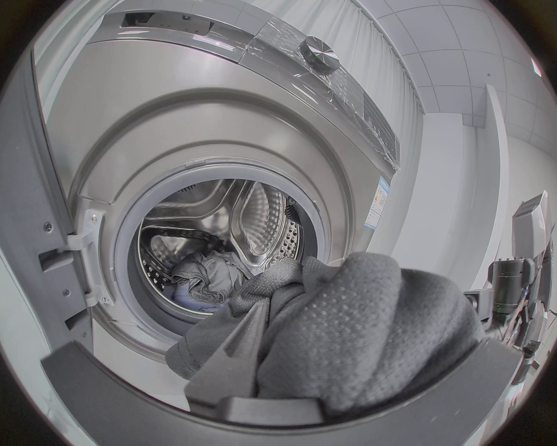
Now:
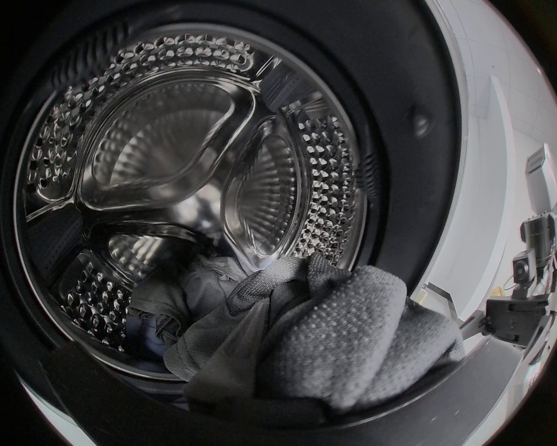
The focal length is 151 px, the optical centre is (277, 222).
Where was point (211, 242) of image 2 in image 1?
[221, 243]
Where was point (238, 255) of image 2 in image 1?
[239, 253]
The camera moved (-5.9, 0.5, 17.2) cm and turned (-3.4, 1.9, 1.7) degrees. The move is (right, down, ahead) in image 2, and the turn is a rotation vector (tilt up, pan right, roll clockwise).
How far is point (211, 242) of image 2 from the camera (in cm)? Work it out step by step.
Match in image 1: (221, 243)
Lens distortion: small
Without the rotation = (221, 243) rotated by (3.4, -1.9, -1.7) degrees = (216, 236)
Disparity in y = 236 − 242 = -6 px, too small to triangulate
Depth by eye ≈ 29.8 cm
